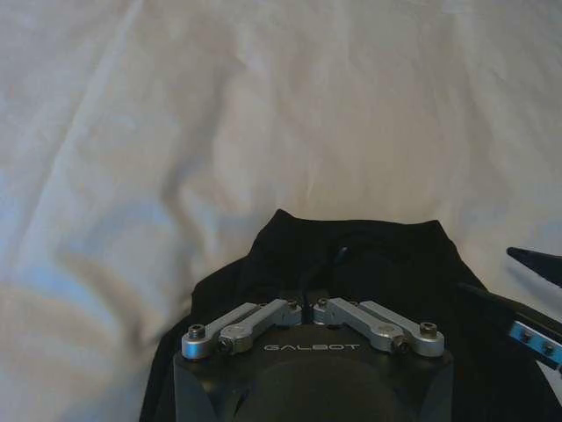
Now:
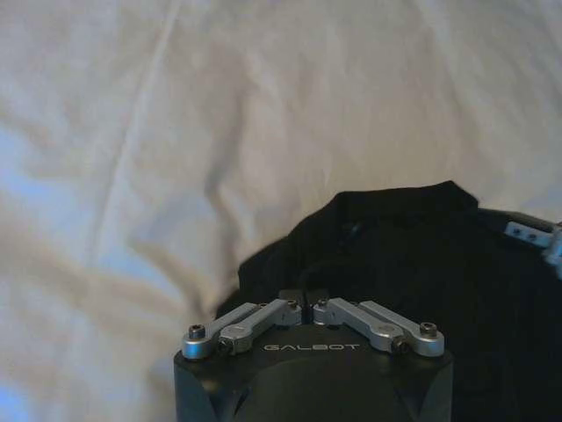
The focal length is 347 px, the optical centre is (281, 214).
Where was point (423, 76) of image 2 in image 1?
[437, 69]
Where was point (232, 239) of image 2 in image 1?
[188, 254]
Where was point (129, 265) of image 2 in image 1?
[55, 283]
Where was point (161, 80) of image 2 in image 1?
[127, 51]
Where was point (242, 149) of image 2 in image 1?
[215, 142]
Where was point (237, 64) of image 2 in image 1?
[223, 38]
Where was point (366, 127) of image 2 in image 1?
[365, 125]
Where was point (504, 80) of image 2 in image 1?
[527, 81]
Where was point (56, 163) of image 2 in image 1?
out of view
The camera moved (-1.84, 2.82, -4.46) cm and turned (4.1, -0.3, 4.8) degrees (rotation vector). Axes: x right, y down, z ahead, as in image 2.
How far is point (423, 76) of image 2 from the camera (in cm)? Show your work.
Same point in image 1: (437, 69)
Lens distortion: small
With the camera's turn undone = (437, 69) rotated by (-4.1, 0.3, -4.8) degrees = (423, 85)
Disparity in y = 85 - 76 = 9 px, too small to triangulate
Depth ≈ 46.4 cm
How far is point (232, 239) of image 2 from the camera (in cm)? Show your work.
Same point in image 1: (188, 254)
Lens distortion: small
With the camera's turn undone = (188, 254) rotated by (-4.1, 0.3, -4.8) degrees = (194, 287)
Disparity in y = 287 - 239 = 48 px
Pixels from centre = 287 - 214 = 73 px
Depth = (focal length × move down - pixels from centre × move ahead) / disparity = (347 × 2.82 - 73 × (-4.46)) / 48 = (978.54 - (-325.58)) / 48 = 1304.12 / 48 = 27.2 cm
